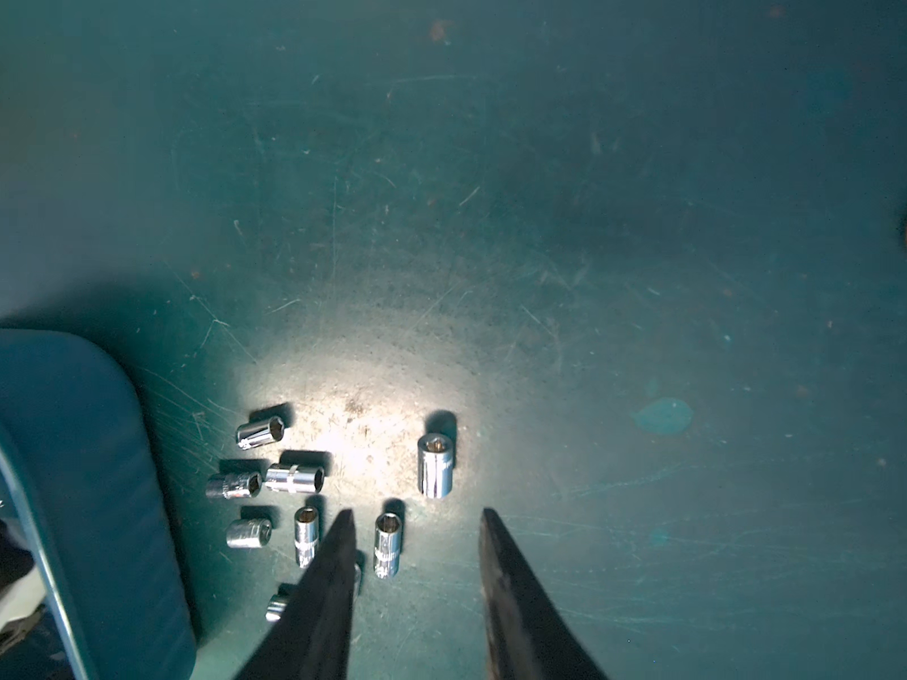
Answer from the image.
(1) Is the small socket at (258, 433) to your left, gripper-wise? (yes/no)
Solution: Yes.
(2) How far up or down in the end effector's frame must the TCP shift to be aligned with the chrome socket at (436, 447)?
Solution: Down 3.1 cm.
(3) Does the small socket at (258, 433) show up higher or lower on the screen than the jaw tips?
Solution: Higher.
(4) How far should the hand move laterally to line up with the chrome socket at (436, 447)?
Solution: Right 1.2 cm.
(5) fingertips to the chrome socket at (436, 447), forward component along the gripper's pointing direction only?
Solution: 6.6 cm.
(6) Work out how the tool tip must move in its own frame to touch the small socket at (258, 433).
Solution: Left 7.1 cm, down 3.4 cm, forward 7.8 cm.
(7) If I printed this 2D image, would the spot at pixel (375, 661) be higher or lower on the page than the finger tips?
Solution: Lower.
